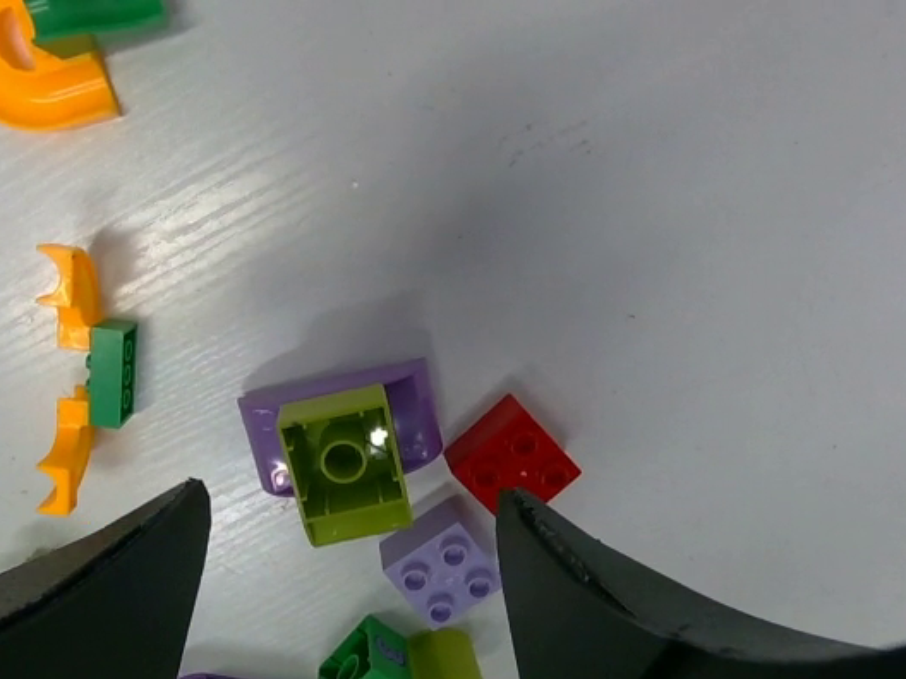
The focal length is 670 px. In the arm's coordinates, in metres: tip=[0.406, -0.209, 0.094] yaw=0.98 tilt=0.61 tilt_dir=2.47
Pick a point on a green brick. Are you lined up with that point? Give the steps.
Green brick: at (338, 444)
Going straight down, the gripper lands at: (348, 432)
Gap right in the picture ≈ -0.003 m
Gap up in the picture ≈ -0.004 m
Picture right, in the arm's axes = (cos(yaw), sin(yaw)) = (cos(0.98), sin(0.98)) = (0.557, 0.830)
Picture up, in the arm's axes = (-sin(yaw), cos(yaw)) = (-0.830, 0.557)
Move = gap right × picture right + gap up × picture up = -0.003 × (0.557, 0.830) + (-0.004) × (-0.830, 0.557) = (0.002, -0.005) m
New position = tip + move = (0.406, -0.209) + (0.002, -0.005) = (0.408, -0.214) m
Distance to move = √(0.002² + (-0.005)²) = 0.005 m
Lined up (within 0.02 m)? 0.005 < 0.02, so yes
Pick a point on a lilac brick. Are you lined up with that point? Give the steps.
Lilac brick: at (438, 561)
Going straight down, the gripper lands at: (348, 432)
Gap right in the picture ≈ 0.031 m
Gap up in the picture ≈ -0.052 m
Picture right, in the arm's axes = (cos(yaw), sin(yaw)) = (cos(0.98), sin(0.98)) = (0.557, 0.830)
Picture up, in the arm's axes = (-sin(yaw), cos(yaw)) = (-0.830, 0.557)
Move = gap right × picture right + gap up × picture up = 0.031 × (0.557, 0.830) + (-0.052) × (-0.830, 0.557) = (0.060, -0.003) m
New position = tip + move = (0.406, -0.209) + (0.060, -0.003) = (0.466, -0.212) m
Distance to move = √(0.060² + (-0.003)²) = 0.060 m
Lined up (within 0.02 m)? 0.060 ≥ 0.02, so no
